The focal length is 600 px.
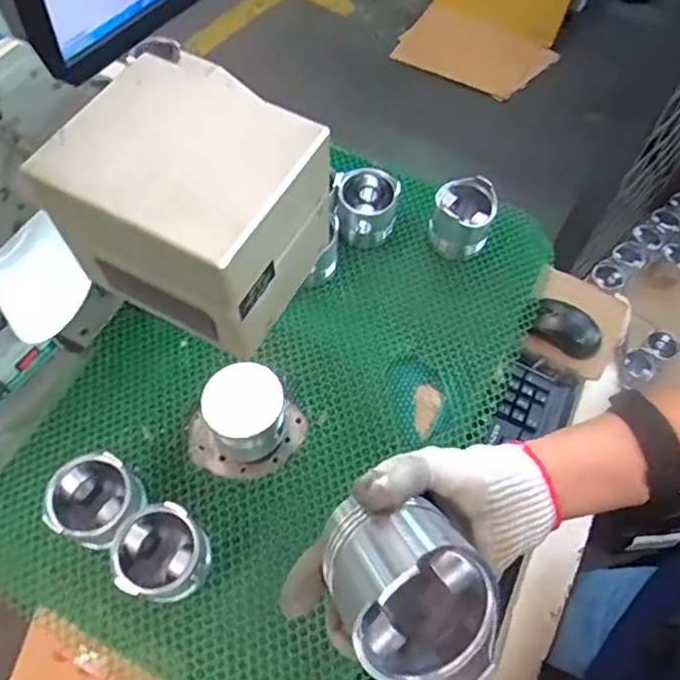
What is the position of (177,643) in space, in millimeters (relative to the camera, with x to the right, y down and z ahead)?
(-150, 281, 561)

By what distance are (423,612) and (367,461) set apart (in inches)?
12.26

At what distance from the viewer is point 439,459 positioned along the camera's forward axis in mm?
338

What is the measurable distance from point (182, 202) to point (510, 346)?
0.547 metres

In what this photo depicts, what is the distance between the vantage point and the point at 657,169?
4.259ft

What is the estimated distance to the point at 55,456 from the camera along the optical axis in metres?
0.649

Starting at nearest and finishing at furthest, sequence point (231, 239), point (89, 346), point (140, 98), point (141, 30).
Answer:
point (231, 239) < point (140, 98) < point (141, 30) < point (89, 346)

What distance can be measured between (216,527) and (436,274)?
40.6 cm

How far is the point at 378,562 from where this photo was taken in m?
0.305

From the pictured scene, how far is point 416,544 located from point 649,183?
133.7cm

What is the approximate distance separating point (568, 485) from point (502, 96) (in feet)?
7.949

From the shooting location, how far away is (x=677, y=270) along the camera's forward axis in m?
1.556

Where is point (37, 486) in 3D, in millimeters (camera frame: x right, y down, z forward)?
(-315, 152, 632)

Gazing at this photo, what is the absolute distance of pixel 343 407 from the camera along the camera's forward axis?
0.671 metres

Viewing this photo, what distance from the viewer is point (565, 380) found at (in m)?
0.807

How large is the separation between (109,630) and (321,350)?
35.3 centimetres

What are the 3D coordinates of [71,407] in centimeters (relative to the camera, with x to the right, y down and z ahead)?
(-29.9, 7.5, 67.4)

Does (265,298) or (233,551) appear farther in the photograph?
(233,551)

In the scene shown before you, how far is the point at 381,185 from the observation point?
76.9 centimetres

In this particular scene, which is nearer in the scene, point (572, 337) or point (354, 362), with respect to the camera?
point (354, 362)

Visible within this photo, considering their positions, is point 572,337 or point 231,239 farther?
point 572,337

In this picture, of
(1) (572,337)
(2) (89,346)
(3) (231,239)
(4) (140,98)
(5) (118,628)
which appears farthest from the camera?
(1) (572,337)

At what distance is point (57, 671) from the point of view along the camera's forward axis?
122.3 centimetres
